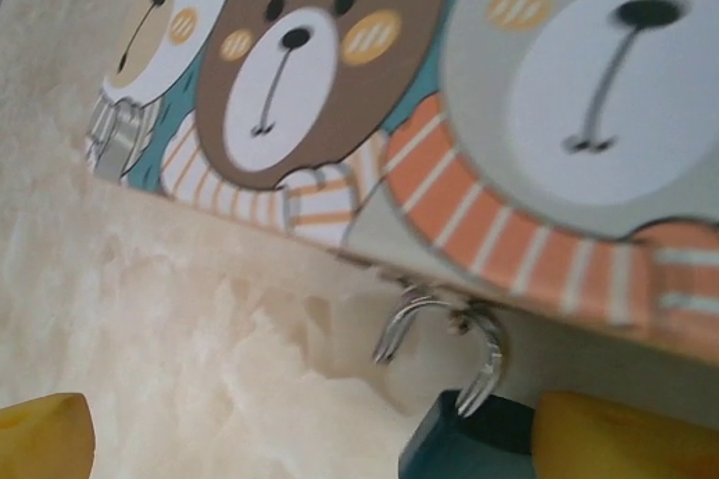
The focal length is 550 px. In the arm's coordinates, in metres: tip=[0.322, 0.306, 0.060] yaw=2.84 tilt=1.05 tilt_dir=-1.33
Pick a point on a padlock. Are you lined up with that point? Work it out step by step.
Padlock: pixel (465, 456)
Going straight down, the gripper lands at: (396, 422)
Error right in the picture ~ 0.016 m
Error up in the picture ~ -0.007 m
Picture right, in the arm's axes = (cos(yaw), sin(yaw)) = (cos(2.84), sin(2.84)) = (-0.955, 0.297)
Picture up, in the arm's axes = (-sin(yaw), cos(yaw)) = (-0.297, -0.955)
Move = error right * picture right + error up * picture up = 0.016 * (-0.955, 0.297) + (-0.007) * (-0.297, -0.955) = (-0.013, 0.011) m
New position = tip + move = (0.322, 0.306) + (-0.013, 0.011) = (0.309, 0.317) m
Distance to move = sqrt((-0.013)**2 + 0.011**2) = 0.017 m
Lined up (within 0.02 m)? 0.017 < 0.02, so yes
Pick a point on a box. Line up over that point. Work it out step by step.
Box: pixel (421, 57)
Going straight down, the gripper lands at: (396, 422)
Error right in the picture ~ 0.041 m
Error up in the picture ~ 0.040 m
Picture right, in the arm's axes = (cos(yaw), sin(yaw)) = (cos(2.84), sin(2.84)) = (-0.955, 0.297)
Picture up, in the arm's axes = (-sin(yaw), cos(yaw)) = (-0.297, -0.955)
Move = error right * picture right + error up * picture up = 0.041 * (-0.955, 0.297) + 0.040 * (-0.297, -0.955) = (-0.051, -0.026) m
New position = tip + move = (0.322, 0.306) + (-0.051, -0.026) = (0.271, 0.280) m
Distance to move = sqrt((-0.051)**2 + (-0.026)**2) = 0.057 m
Lined up to begin with (within 0.02 m)? 0.057 >= 0.02, so no
